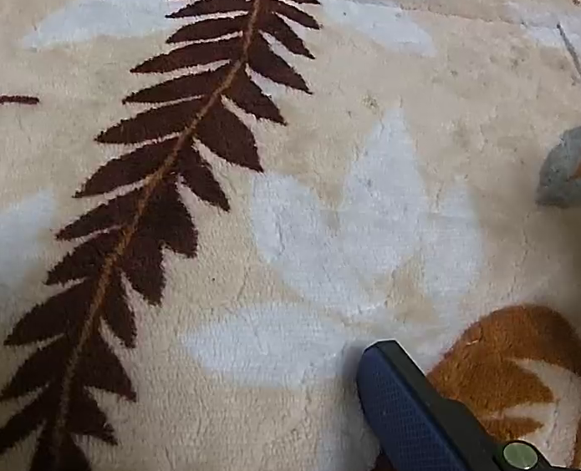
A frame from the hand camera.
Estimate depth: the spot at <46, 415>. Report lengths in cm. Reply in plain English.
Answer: The camera's distance to the spot at <46, 415> comes out to 9.1 centimetres.
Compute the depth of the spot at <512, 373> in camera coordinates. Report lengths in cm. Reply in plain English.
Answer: Seen from the camera, the spot at <512, 373> lies at a depth of 12.4 centimetres.
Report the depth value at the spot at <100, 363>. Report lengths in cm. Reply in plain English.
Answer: From the viewpoint of this photo, the spot at <100, 363> is 10.1 centimetres away.
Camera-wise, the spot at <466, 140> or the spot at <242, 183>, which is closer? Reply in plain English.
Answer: Between the spot at <466, 140> and the spot at <242, 183>, the one more in the foreground is the spot at <242, 183>.
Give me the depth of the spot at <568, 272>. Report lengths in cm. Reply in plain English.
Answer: The depth of the spot at <568, 272> is 14.9 centimetres.
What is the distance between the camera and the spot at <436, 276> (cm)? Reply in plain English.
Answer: The z-distance from the camera to the spot at <436, 276> is 13.7 centimetres.
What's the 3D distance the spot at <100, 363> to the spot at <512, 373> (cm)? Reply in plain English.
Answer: The spot at <100, 363> and the spot at <512, 373> are 10.2 centimetres apart.
